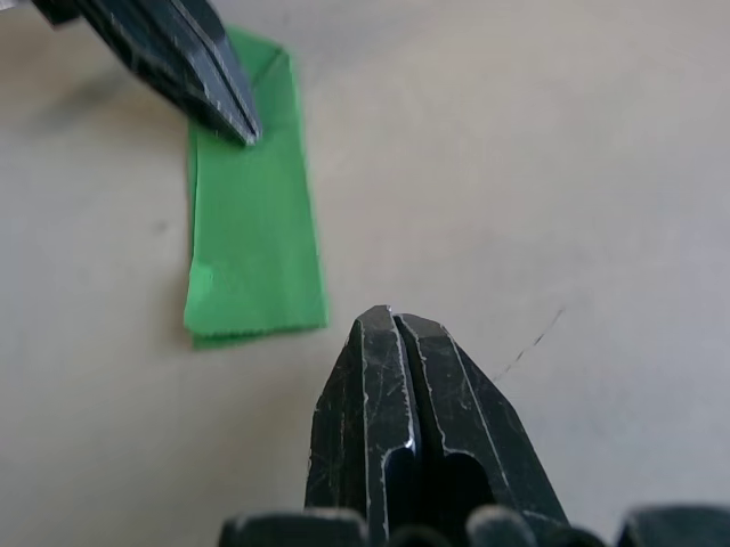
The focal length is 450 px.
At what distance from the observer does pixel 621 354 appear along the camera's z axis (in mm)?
103

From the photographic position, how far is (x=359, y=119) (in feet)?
0.46

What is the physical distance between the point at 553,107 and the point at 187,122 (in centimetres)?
11.6

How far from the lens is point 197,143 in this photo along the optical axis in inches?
5.55

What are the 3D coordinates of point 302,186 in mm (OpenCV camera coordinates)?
(-18, -25, 132)

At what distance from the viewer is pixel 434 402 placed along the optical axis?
0.209 feet

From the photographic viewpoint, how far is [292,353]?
0.362 feet

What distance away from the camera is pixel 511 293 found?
11.2 cm

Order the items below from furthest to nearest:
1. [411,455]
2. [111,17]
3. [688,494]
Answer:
[111,17] → [688,494] → [411,455]

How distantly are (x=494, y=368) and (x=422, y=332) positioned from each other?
34 millimetres

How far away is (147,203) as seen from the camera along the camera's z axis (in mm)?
134

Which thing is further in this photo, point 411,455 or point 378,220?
point 378,220

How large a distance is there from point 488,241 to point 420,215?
2.0 centimetres

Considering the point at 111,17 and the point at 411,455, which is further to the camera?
the point at 111,17

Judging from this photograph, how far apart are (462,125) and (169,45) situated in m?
0.09

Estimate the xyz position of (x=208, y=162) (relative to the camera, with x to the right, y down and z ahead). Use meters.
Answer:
(-0.049, -0.034, 0.138)

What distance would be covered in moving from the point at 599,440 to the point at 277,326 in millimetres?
78

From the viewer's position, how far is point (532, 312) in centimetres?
11.0

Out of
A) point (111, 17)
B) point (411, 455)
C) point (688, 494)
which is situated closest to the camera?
point (411, 455)

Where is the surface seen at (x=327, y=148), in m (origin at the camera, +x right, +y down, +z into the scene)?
(-0.011, -0.037, 0.136)

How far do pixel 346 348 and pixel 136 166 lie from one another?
0.10 meters

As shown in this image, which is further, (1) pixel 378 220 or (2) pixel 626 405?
(1) pixel 378 220

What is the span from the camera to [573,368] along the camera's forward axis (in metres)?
0.10
